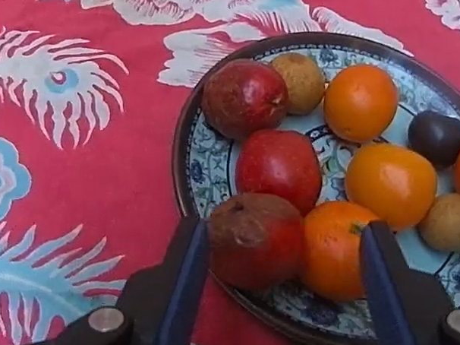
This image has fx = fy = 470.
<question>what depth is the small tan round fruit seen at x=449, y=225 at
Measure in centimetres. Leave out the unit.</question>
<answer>16.4</answer>
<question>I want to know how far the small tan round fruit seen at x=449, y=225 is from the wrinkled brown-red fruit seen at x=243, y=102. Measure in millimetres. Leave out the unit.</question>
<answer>90</answer>
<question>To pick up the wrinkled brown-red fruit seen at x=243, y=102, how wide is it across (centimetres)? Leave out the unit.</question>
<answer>3.2</answer>
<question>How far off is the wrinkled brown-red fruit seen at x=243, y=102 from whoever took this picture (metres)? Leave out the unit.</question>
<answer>0.165</answer>
